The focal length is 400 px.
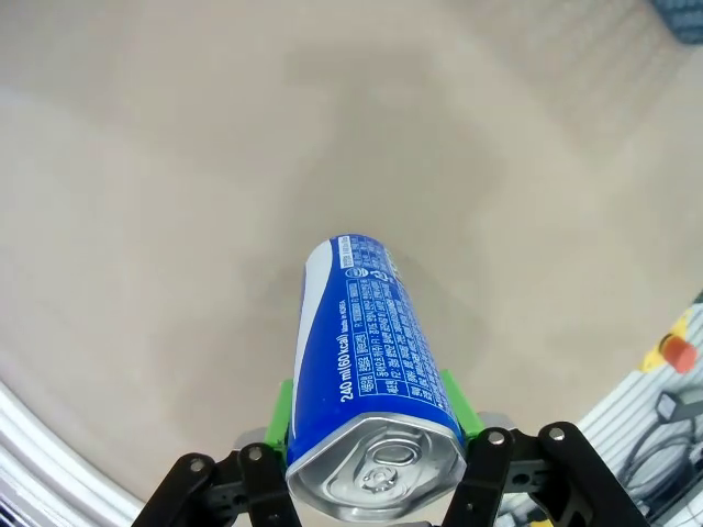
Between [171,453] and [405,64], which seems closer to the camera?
[405,64]

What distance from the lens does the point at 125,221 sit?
0.719 feet

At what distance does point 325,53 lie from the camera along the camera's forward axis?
0.195 m

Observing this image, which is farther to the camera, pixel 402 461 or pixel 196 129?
pixel 196 129

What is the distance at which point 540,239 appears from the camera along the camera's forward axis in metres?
0.237

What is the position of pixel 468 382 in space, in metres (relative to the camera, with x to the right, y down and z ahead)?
(0.078, 0.071, 0.272)

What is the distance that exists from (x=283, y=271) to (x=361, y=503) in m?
0.155

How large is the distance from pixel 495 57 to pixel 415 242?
0.404 ft

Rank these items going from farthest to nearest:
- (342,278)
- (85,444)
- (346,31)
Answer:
(85,444) > (346,31) > (342,278)

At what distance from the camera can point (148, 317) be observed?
242 millimetres

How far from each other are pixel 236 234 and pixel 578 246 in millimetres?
221

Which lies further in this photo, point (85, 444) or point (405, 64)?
point (85, 444)

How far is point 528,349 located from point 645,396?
15.06 inches

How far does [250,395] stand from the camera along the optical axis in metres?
0.266

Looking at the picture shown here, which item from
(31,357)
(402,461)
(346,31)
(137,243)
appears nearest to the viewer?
(402,461)

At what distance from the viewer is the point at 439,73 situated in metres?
0.201

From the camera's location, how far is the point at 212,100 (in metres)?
0.199

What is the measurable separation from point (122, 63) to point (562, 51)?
0.893 feet

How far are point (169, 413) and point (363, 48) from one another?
0.283m

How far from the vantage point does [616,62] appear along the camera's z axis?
197 mm

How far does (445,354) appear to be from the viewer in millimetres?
262

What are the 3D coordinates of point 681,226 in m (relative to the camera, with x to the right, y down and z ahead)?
(0.254, -0.045, 0.239)

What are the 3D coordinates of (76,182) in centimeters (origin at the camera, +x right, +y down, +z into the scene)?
(-18.5, -6.6, 20.8)
